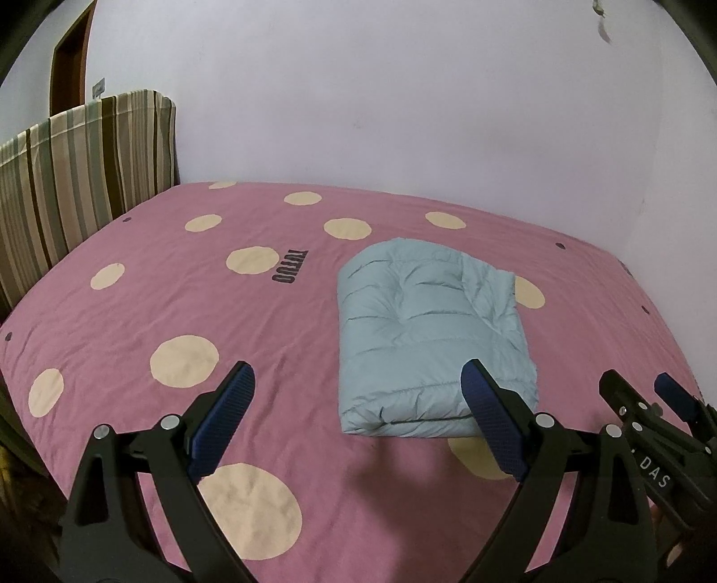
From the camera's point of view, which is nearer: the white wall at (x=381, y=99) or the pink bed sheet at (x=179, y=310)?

pink bed sheet

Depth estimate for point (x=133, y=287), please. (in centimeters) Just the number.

39.4

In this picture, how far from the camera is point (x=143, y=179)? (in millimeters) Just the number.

774

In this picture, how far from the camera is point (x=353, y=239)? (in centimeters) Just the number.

56.1

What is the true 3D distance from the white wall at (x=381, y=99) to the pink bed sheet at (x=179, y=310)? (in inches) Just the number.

30.6

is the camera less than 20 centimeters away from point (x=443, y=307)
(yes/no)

No.

